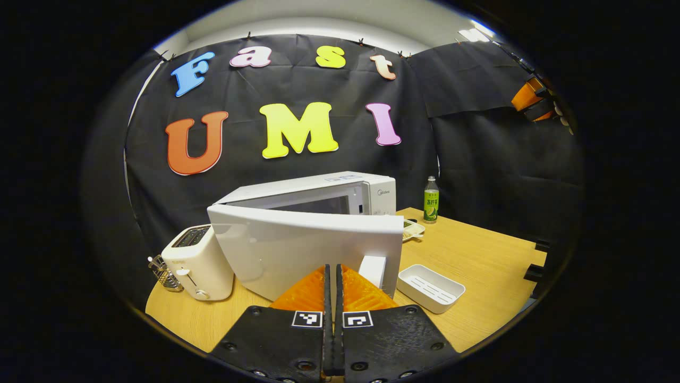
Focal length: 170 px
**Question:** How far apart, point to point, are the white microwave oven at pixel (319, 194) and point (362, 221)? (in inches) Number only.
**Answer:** 7.6

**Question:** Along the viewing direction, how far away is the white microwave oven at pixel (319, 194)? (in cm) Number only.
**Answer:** 32.9

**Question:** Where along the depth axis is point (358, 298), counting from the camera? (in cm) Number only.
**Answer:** 8.6

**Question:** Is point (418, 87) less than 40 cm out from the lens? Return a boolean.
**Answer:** false

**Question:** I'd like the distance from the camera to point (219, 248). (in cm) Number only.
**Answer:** 31.7

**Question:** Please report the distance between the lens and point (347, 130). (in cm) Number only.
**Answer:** 78.6

